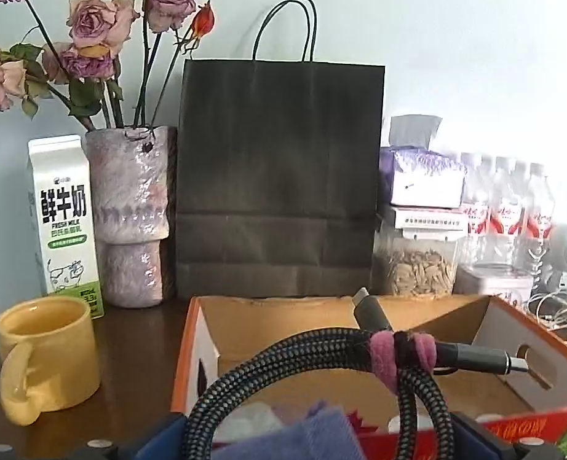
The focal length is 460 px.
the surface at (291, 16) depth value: 62.6 centimetres
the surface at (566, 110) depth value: 66.6 centimetres
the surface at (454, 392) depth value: 40.1 centimetres
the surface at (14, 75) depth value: 43.1 centimetres
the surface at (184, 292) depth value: 58.9 centimetres
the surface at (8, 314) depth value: 37.4 centimetres
